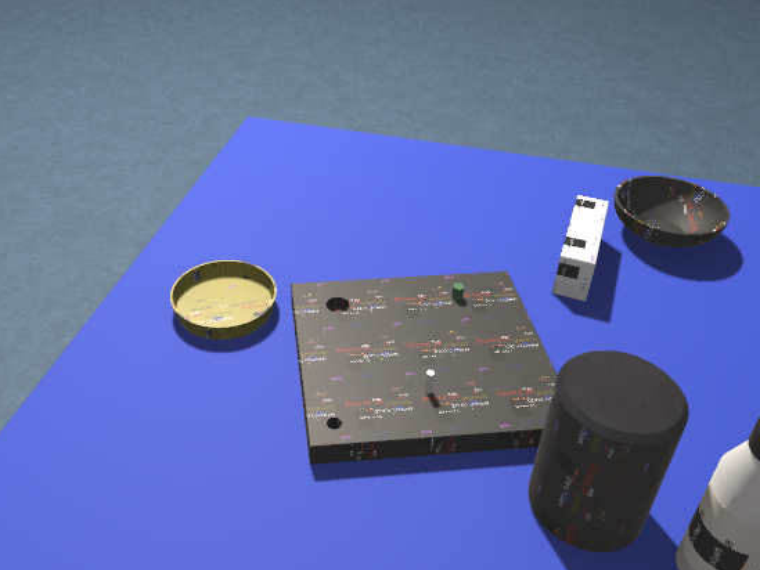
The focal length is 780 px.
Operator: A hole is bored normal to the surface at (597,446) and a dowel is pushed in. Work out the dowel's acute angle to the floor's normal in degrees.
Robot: 90
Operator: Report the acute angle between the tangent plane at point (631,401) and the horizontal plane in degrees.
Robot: 0
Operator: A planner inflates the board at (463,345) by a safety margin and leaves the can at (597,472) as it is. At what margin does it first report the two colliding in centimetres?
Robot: 1.3
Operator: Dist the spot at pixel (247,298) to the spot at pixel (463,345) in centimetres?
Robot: 19.2
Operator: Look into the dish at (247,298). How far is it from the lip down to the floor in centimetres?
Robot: 1.3
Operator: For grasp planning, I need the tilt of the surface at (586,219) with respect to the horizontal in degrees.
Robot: 0
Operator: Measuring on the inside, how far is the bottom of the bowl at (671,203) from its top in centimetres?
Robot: 3.3
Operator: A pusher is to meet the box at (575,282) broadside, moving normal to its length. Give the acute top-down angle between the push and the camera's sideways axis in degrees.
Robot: 16
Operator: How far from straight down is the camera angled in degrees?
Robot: 51
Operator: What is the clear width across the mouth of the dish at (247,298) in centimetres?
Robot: 8.7
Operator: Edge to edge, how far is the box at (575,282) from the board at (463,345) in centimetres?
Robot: 4.0
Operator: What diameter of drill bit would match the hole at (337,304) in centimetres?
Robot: 2.0
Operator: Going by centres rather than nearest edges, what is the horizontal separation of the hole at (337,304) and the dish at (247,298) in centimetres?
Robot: 9.9
